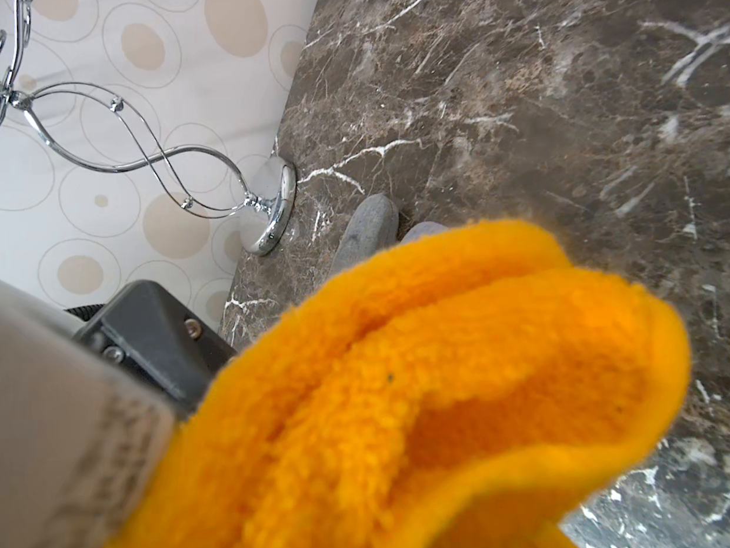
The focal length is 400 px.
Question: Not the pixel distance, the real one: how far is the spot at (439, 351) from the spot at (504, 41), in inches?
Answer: 14 inches

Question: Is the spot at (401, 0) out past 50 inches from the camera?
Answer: nope

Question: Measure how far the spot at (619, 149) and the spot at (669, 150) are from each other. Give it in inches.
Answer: 1 inch

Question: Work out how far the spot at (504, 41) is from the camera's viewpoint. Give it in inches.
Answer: 14 inches

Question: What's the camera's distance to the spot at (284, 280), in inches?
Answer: 21 inches

